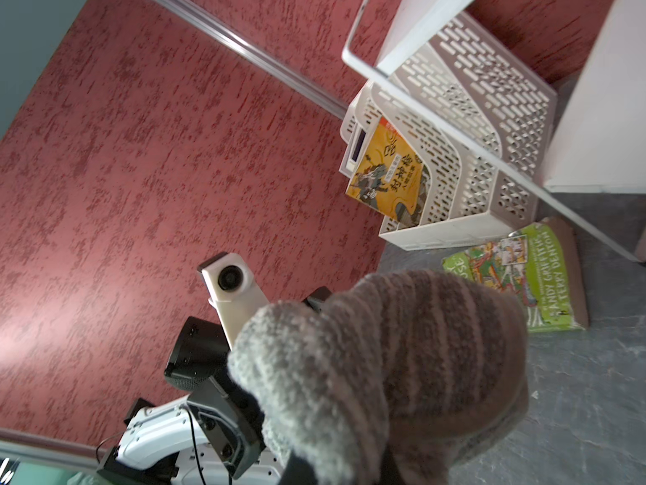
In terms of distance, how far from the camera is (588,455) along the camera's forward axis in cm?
27.6

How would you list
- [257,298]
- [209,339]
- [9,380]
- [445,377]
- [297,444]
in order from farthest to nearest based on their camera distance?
[9,380] → [209,339] → [257,298] → [445,377] → [297,444]

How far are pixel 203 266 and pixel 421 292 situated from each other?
0.674ft

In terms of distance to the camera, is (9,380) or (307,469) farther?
(9,380)

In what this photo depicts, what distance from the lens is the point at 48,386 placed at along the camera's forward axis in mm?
680

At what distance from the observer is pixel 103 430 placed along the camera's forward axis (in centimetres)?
70.9

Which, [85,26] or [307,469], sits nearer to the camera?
[307,469]

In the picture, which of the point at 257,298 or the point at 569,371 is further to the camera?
the point at 569,371

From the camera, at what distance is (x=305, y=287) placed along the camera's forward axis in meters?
0.84

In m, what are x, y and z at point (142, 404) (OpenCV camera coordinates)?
(-0.297, 0.248, 0.491)

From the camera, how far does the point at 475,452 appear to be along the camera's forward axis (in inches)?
3.62

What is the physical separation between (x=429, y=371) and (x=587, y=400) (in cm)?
34.3

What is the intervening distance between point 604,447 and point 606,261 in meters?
0.18

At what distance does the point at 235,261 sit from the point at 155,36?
30.81 inches

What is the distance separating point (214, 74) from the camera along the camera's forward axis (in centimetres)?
77.1

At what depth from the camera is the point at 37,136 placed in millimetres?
669

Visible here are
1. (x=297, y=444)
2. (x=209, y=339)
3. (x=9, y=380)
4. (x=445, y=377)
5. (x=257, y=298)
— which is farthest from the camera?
(x=9, y=380)

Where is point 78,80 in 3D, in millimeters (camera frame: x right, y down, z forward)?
(-577, -358, 688)

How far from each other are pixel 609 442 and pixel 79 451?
0.96 meters

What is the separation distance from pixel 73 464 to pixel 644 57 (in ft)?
3.58

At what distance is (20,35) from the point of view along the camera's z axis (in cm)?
62.1

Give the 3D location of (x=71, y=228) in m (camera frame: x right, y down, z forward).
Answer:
(-0.584, -0.031, 0.688)

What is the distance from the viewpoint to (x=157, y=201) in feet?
2.42
